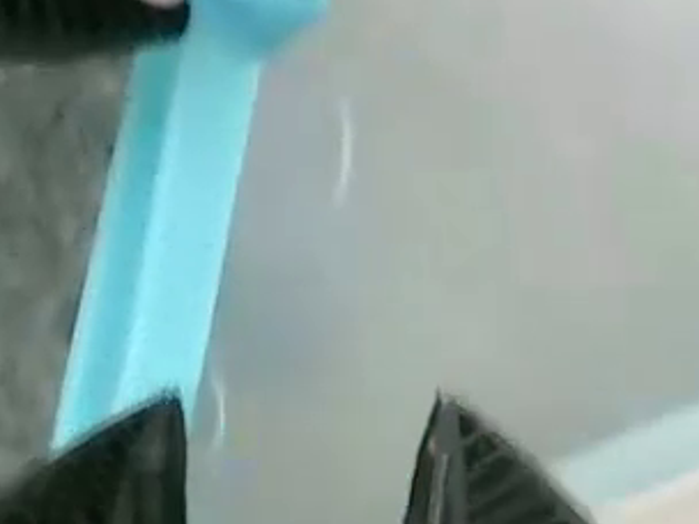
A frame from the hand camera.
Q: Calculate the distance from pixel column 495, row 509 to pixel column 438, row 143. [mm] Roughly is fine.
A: 87
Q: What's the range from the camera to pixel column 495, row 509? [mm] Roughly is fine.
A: 113
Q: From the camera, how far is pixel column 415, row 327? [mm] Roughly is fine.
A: 186
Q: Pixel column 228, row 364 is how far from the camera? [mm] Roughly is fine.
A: 179
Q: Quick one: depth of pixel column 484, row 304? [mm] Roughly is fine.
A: 189
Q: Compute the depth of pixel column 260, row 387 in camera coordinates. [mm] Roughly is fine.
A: 180
